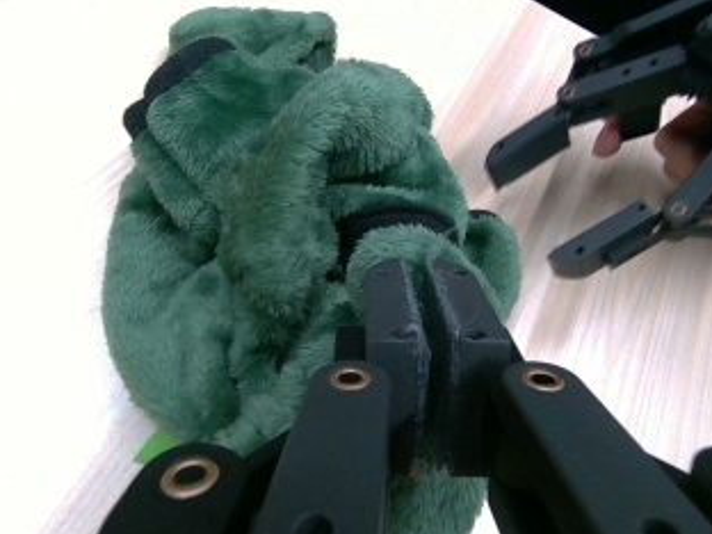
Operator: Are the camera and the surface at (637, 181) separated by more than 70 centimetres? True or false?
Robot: False
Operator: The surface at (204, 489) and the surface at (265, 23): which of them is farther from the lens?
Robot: The surface at (265, 23)
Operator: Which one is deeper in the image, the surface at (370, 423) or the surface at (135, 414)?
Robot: The surface at (135, 414)
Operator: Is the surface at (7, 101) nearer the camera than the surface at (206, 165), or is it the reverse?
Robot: The surface at (206, 165)
